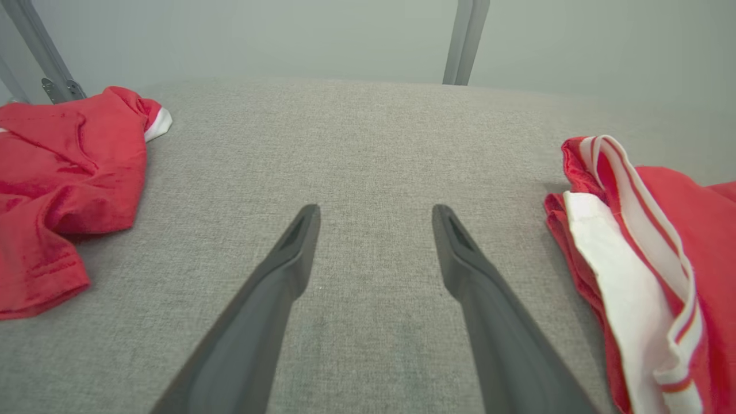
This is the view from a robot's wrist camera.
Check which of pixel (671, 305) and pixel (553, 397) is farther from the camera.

Pixel (671, 305).

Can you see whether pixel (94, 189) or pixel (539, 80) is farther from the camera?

Pixel (539, 80).

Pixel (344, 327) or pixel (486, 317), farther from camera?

Pixel (344, 327).

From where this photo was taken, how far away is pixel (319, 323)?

Around 14.7 centimeters.

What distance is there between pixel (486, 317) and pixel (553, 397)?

Around 1.9 centimeters.

